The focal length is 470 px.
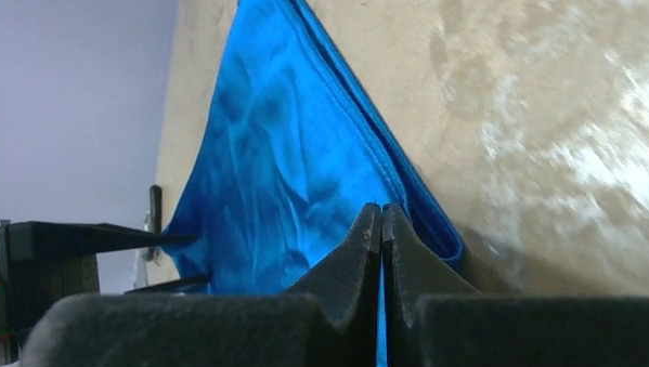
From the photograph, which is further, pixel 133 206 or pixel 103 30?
pixel 133 206

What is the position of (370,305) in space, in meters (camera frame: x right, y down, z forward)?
(0.007, 0.018, 0.072)

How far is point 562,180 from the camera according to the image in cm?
9.8

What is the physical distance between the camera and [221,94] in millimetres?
331

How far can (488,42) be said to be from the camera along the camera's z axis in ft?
0.388

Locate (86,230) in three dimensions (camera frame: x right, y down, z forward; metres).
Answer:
(-0.149, 0.029, 0.320)

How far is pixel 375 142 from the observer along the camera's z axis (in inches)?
6.50

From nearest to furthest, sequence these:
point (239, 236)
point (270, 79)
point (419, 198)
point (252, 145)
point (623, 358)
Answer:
point (623, 358) < point (419, 198) < point (270, 79) < point (252, 145) < point (239, 236)

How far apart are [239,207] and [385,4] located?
6.96 inches

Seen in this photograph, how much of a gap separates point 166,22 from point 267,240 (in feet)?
1.443

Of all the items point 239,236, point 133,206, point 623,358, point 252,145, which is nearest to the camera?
point 623,358

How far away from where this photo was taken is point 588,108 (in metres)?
0.092

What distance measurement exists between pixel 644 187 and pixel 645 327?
6.5 centimetres

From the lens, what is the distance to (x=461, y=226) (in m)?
0.128

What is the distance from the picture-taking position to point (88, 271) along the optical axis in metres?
0.355

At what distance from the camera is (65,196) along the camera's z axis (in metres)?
0.685

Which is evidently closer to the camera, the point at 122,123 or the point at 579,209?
the point at 579,209

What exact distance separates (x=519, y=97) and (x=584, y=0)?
1.02 inches

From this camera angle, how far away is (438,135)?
0.136m

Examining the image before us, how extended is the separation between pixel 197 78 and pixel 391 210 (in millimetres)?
348

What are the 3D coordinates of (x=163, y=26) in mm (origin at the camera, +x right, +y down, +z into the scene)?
(-197, -195, 603)

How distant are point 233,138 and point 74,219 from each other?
493mm

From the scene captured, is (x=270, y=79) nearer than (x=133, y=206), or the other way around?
(x=270, y=79)
